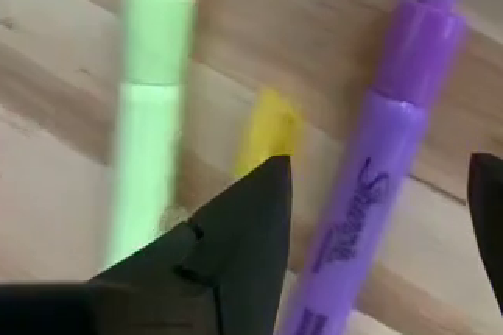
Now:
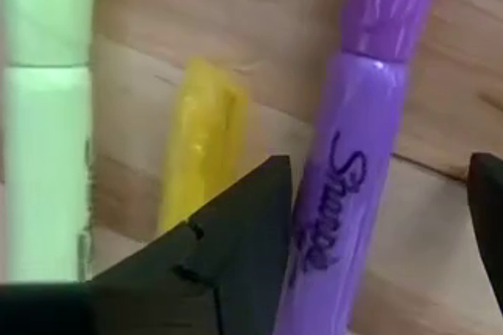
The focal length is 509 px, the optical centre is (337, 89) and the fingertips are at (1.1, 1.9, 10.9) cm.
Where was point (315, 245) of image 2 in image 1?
[339, 241]
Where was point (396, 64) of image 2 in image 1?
[418, 107]
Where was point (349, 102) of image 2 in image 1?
[377, 132]
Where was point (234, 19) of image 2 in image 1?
[298, 56]
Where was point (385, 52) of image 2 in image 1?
[410, 96]
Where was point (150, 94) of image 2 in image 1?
[227, 108]
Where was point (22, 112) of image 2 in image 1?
[129, 118]
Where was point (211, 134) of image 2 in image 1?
[270, 147]
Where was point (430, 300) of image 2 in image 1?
[433, 297]
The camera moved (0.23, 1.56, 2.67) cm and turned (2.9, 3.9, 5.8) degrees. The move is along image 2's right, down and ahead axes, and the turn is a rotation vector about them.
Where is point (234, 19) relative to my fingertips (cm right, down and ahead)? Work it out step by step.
Same point in image 1: (298, 56)
Lens distortion: small
Without the rotation = (298, 56) rotated by (-2.9, -3.9, -5.8) degrees = (261, 88)
Disparity in y = 88 - 19 = 69 px
Pixels from centre = 88 - 89 = -1 px
Depth = (focal length · move down - pixels from centre · move ahead) / disparity = (509 · 1.56 - (-1) · 2.67) / 69 = (794.04 - (-2.67)) / 69 = 796.71 / 69 = 11.5 cm
Right of the camera = (x - centre x) · depth / focal length = (234 - 337) · 11.5 / 509 = -2.3 cm
Down from the camera = (y - centre y) · depth / focal length = (19 - 89) · 11.5 / 509 = -1.6 cm
Offset = (right, down, depth) - fingertips = (-2.3, -1.6, 11.5) - (1.1, 1.9, 10.9) = (-3.4, -3.5, 0.6) cm
Between the fingers? no
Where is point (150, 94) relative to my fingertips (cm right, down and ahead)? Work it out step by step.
Same point in image 1: (227, 108)
Lens distortion: small
Without the rotation = (227, 108) rotated by (-2.9, -3.9, -5.8) degrees = (194, 147)
Disparity in y = 147 - 94 = 53 px
Pixels from centre = 147 - 89 = 58 px
Depth = (focal length · move down - pixels from centre · move ahead) / disparity = (509 · 1.56 - 58 · 2.67) / 53 = (794.04 - 154.86) / 53 = 639.18 / 53 = 12.1 cm
Right of the camera = (x - centre x) · depth / focal length = (150 - 337) · 12.1 / 509 = -4.4 cm
Down from the camera = (y - centre y) · depth / focal length = (94 - 89) · 12.1 / 509 = 0.1 cm
Offset = (right, down, depth) - fingertips = (-4.4, 0.1, 12.1) - (1.1, 1.9, 10.9) = (-5.5, -1.8, 1.2) cm
Between the fingers? no
